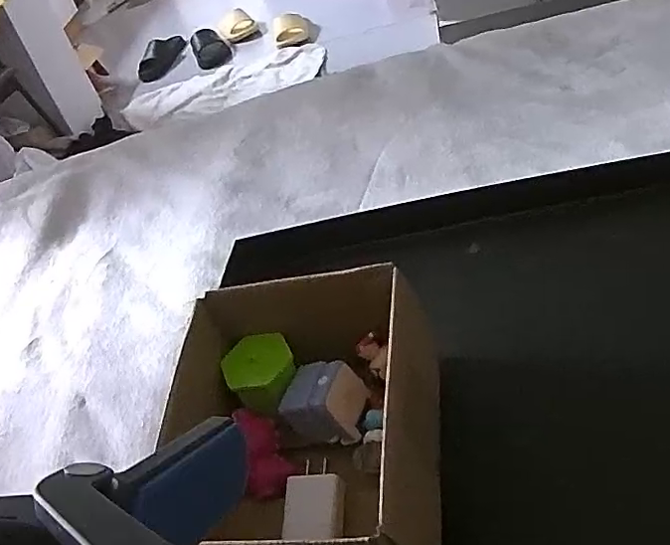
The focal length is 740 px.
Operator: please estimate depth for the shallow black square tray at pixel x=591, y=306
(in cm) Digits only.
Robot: 52.3
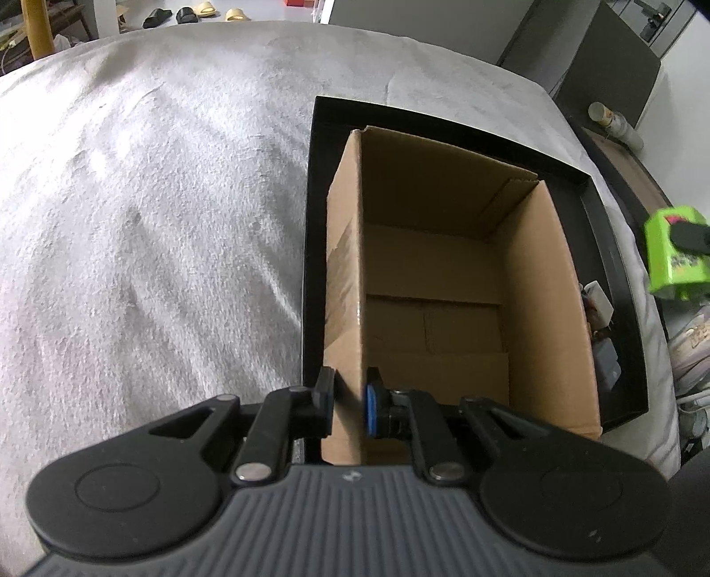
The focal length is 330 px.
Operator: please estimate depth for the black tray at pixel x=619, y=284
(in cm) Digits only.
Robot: 33.4
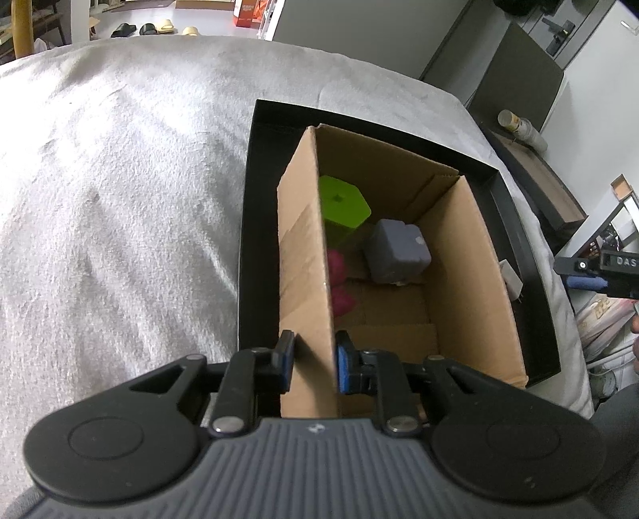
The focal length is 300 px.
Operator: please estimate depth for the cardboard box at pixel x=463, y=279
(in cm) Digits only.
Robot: 22.8
